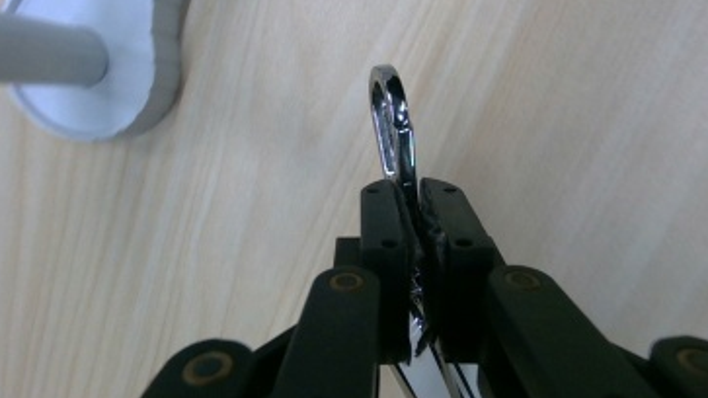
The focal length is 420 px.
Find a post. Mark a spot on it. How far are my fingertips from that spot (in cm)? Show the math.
Where the fingertips would meet: pixel (410, 211), depth ≈ 11.4 cm
Post: pixel (20, 49), depth ≈ 11.6 cm
Forward = object depth − fingertip depth = 11.6 − 11.4 = 0.2 cm
Right of the fingertips ≈ -10.8 cm
Down from the fingertips ≈ -4.5 cm
Straight-line distance = √(forward² + right² + down²) = √(0.2² + (-10.8)² + (-4.5)²) = 11.7 cm
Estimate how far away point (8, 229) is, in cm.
17.8
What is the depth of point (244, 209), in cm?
16.7
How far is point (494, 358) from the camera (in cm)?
7.0
